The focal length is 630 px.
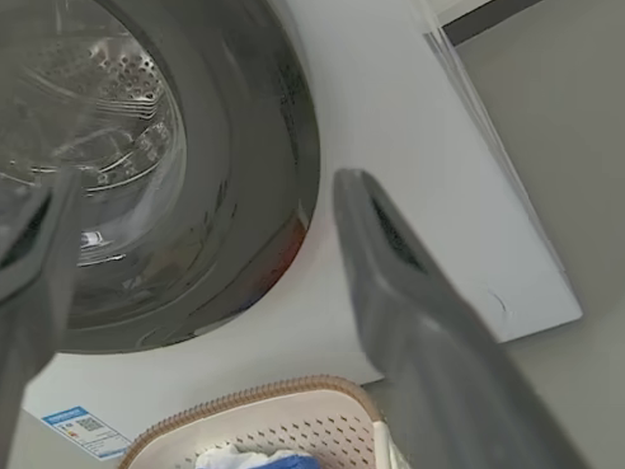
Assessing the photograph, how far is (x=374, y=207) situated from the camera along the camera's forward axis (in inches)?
4.00

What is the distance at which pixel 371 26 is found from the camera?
42.7 centimetres

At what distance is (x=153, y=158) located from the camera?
53.2cm

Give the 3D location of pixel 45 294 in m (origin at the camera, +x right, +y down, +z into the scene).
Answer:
(-0.039, 0.009, 0.088)

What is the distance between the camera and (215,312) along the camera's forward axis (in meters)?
0.546

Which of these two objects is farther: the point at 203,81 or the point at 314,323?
the point at 314,323

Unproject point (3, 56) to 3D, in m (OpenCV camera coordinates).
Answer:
(-0.246, -0.141, 0.458)

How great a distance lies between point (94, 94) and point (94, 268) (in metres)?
0.159

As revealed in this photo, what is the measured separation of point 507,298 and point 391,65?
278mm

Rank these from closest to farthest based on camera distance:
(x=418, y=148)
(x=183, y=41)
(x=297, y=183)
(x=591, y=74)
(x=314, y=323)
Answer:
(x=183, y=41) → (x=297, y=183) → (x=418, y=148) → (x=314, y=323) → (x=591, y=74)

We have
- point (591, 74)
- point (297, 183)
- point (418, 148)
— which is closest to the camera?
point (297, 183)

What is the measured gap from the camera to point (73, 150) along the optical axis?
533 millimetres

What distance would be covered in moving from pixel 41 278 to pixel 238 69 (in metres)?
0.320

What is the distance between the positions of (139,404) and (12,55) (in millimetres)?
450

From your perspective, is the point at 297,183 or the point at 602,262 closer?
the point at 297,183

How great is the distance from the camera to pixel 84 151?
0.533m

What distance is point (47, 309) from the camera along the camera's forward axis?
0.291 ft

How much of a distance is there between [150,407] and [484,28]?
0.793m

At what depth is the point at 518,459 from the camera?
6.9 centimetres

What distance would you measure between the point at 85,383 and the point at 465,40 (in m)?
0.803

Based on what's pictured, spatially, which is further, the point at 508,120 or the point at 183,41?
the point at 508,120

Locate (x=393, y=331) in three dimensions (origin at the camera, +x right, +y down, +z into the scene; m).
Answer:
(0.010, 0.012, 0.089)

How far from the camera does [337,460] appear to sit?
66.4 centimetres
